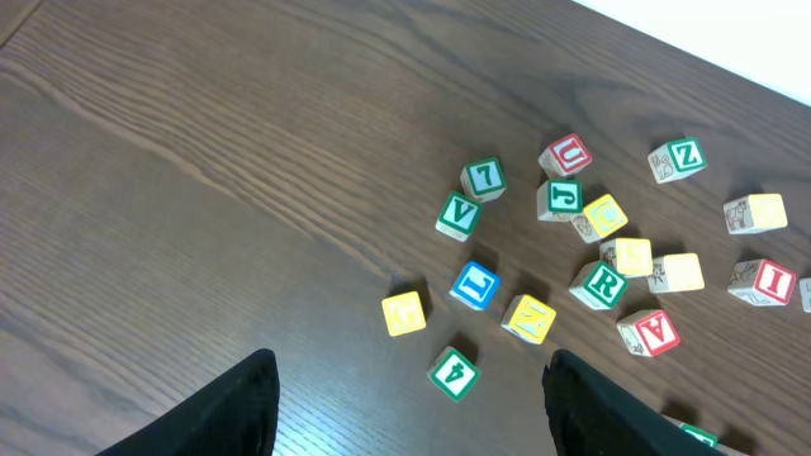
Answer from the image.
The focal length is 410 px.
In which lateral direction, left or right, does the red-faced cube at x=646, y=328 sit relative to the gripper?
Right
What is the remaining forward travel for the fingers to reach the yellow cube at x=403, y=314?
19.6cm
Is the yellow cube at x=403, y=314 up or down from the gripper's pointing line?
Down
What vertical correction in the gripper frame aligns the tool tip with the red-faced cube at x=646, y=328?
Down by 14.7cm
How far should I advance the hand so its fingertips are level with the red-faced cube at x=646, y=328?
19.2cm
